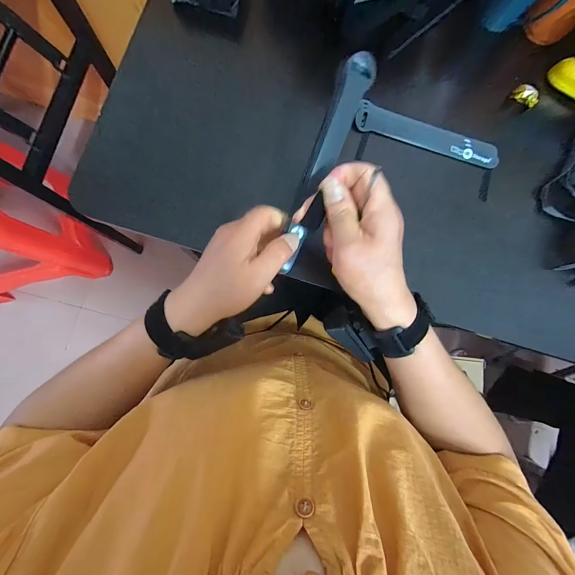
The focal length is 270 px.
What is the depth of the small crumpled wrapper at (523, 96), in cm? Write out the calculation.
Endpoints: (514, 89), (538, 102)
Real size ≈ 3.8 cm
Size in pixels = √((538 − 514)² + (102 − 89)²) = 27 px
Distance from the camera = focal length × real size / size in pixels = 270 × 3.8 / 27 = 38.0 cm
